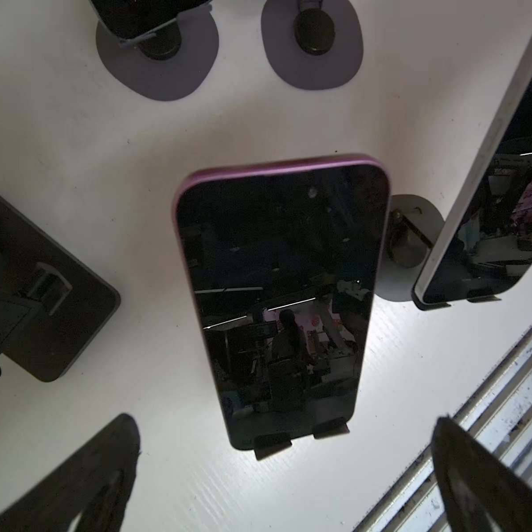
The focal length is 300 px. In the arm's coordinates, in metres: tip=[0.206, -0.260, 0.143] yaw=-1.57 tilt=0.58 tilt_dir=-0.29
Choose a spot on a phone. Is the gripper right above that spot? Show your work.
Phone: pixel (279, 228)
Spot straight below the gripper: (268, 387)
Error right in the picture ≈ -0.002 m
Error up in the picture ≈ 0.062 m
Picture right, in the arm's axes = (cos(yaw), sin(yaw)) = (cos(-1.57), sin(-1.57)) = (0.001, -1.000)
Picture up, in the arm's axes = (-sin(yaw), cos(yaw)) = (1.000, 0.001)
Move = error right × picture right + error up × picture up = -0.002 × (0.001, -1.000) + 0.062 × (1.000, 0.001) = (0.062, 0.002) m
Goal = tip + move = (0.206, -0.260) + (0.062, 0.002) = (0.268, -0.258) m
Distance to move = √(0.062² + 0.002²) = 0.062 m
Lined up (within 0.02 m)? 0.062 ≥ 0.02, so no
